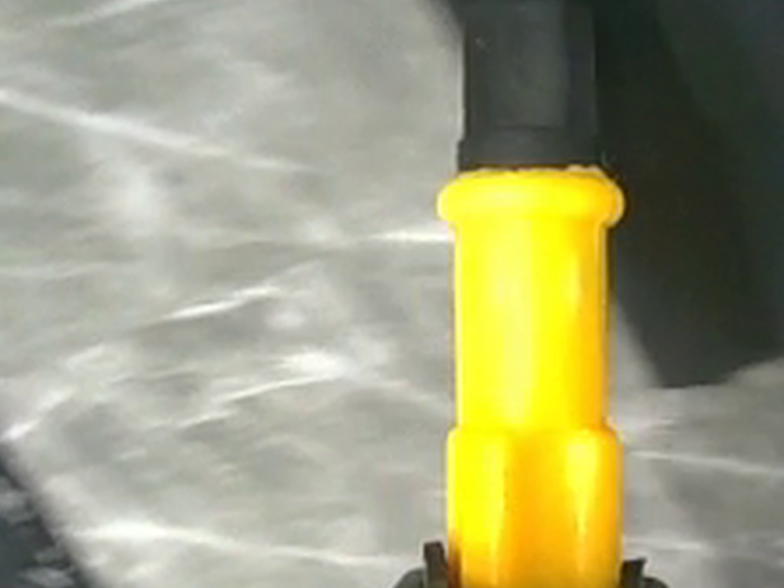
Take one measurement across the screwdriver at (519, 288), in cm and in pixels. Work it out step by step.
True size: about 1.5 cm
Edge pixels: (456, 288), (607, 288)
Apparent size = 607 - 456 = 151 px
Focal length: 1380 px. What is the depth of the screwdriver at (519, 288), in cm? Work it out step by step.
Distance = focal length * true size / apparent size = 1380 * 1.5 / 151 = 13.7 cm
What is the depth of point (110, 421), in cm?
21.4
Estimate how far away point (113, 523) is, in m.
0.225
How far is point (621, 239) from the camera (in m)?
0.171
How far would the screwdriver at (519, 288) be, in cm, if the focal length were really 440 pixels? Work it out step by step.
Distance = focal length * true size / apparent size = 440 * 1.5 / 151 = 4.4 cm
